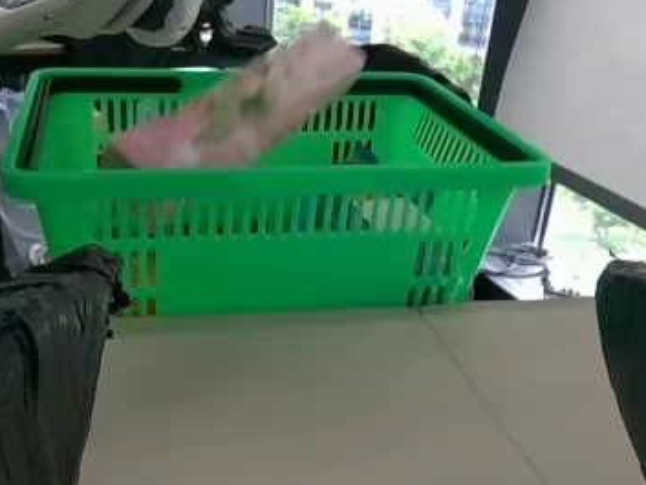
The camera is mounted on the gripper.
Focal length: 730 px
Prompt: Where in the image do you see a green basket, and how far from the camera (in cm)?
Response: (269,218), 52.9 cm

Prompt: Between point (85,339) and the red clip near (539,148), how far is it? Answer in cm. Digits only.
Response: Can't see any red clip.

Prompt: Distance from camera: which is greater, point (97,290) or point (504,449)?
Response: point (504,449)

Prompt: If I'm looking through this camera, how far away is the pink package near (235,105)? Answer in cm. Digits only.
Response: 53.9

